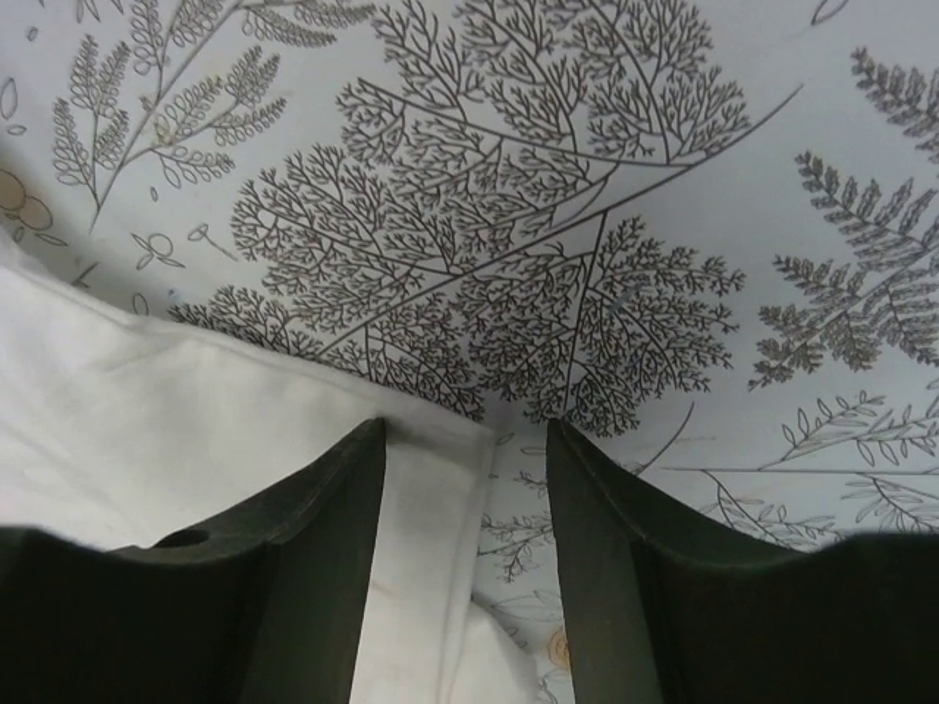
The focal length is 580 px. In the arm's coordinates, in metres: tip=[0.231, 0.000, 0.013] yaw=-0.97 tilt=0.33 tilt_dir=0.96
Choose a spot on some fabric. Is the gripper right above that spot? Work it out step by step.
Fabric: at (141, 426)
Going straight down, the gripper lands at: (466, 423)
Offset right in the image: about -0.093 m
Offset up in the image: about -0.007 m
Image right, in the arm's axes = (cos(yaw), sin(yaw)) = (cos(-0.97), sin(-0.97)) = (0.565, -0.825)
Image up, in the arm's axes = (-sin(yaw), cos(yaw)) = (0.825, 0.565)
Move = offset right * image right + offset up * image up = -0.093 * (0.565, -0.825) + (-0.007) * (0.825, 0.565) = (-0.058, 0.073) m
Goal = tip + move = (0.231, 0.000) + (-0.058, 0.073) = (0.173, 0.073) m
Length of the move = sqrt((-0.058)^2 + 0.073^2) = 0.093 m
Lined up (within 0.02 m)? 0.093 >= 0.02, so no
